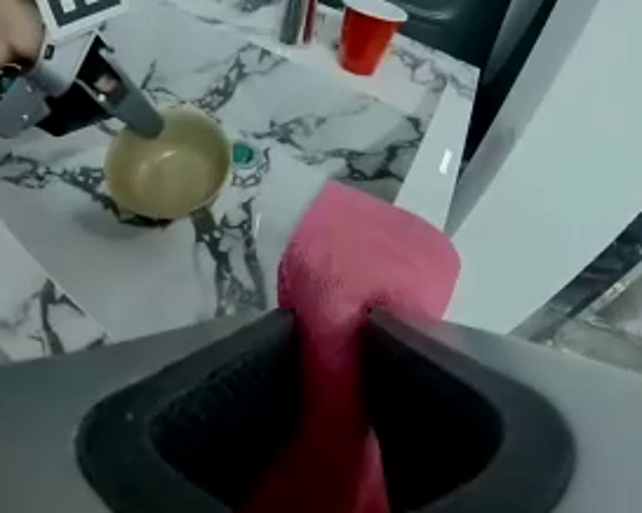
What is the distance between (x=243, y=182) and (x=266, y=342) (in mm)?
327

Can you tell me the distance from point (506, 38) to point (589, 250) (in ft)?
2.155

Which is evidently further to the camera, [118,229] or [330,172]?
[330,172]

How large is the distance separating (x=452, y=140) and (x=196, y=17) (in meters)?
0.350

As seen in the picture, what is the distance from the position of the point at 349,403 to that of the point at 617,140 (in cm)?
44.4

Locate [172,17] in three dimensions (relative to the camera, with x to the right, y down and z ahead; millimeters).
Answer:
(-202, -298, 371)

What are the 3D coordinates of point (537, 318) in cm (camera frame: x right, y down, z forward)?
(56.5, 19.4, 89.2)

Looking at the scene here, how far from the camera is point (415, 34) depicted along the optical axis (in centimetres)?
57.8

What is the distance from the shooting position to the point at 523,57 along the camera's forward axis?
2.394 feet

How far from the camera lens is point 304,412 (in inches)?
4.89

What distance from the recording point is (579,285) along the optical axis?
0.793 metres

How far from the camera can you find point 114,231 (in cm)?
32.2

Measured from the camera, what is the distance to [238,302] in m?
0.321

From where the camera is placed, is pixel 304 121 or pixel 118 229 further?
pixel 304 121

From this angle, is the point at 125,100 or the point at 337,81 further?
the point at 337,81

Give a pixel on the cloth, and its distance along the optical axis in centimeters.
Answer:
[363,262], 11.9 centimeters

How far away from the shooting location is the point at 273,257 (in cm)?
35.6

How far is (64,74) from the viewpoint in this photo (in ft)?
0.632
